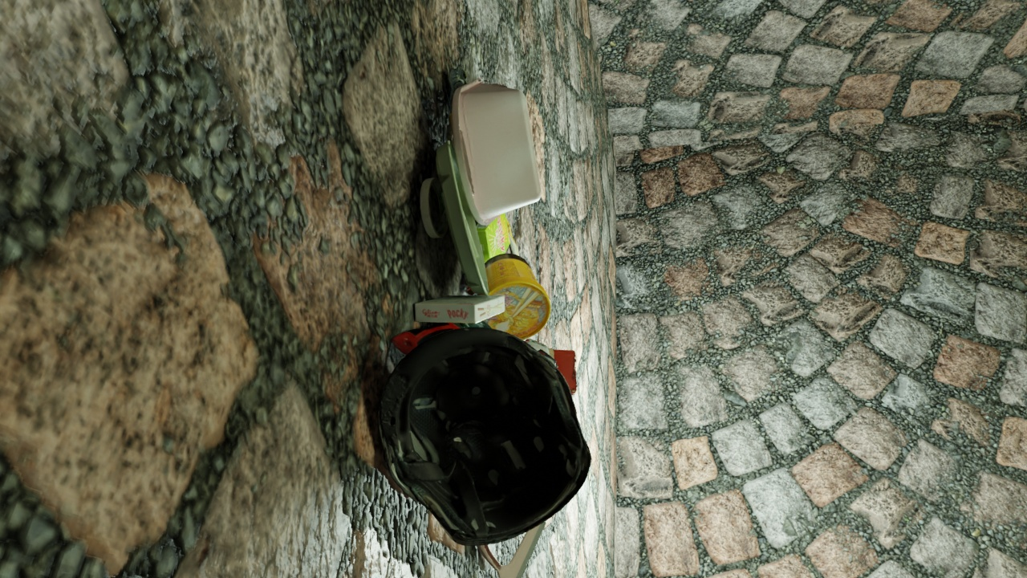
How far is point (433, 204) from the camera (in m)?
1.043
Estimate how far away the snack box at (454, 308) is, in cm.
103.2
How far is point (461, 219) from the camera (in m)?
1.050
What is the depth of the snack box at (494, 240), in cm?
132.1
